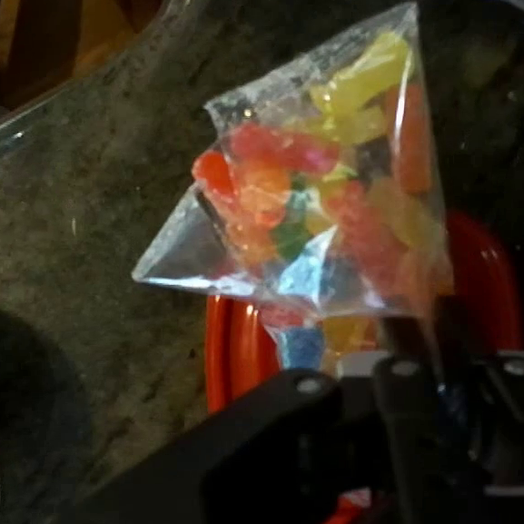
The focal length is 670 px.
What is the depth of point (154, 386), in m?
0.32
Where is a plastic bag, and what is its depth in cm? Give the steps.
Pixel: (303, 231)
Opposite edges: (246, 85), (372, 336)
Apparent size = √((372 − 246)² + (336 − 85)²) = 281 px
Real size ≈ 7.5 cm
Distance = focal length × real size ÷ apparent size = 670 × 7.5 ÷ 281 = 17.9 cm
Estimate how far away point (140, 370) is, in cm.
31.4
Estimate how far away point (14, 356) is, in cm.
30.2
